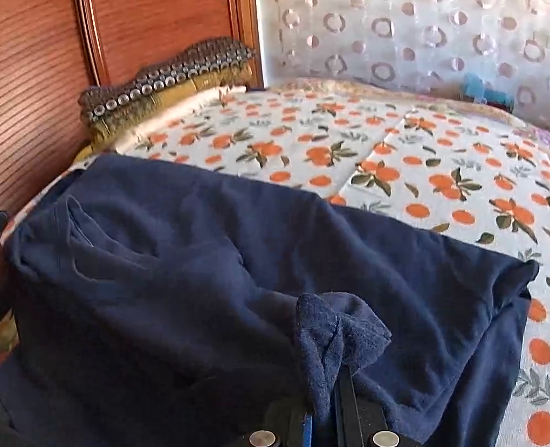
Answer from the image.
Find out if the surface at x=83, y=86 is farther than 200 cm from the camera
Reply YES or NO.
NO
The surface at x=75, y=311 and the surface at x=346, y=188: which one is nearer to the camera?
surface at x=75, y=311
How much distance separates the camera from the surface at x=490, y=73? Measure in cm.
157.9
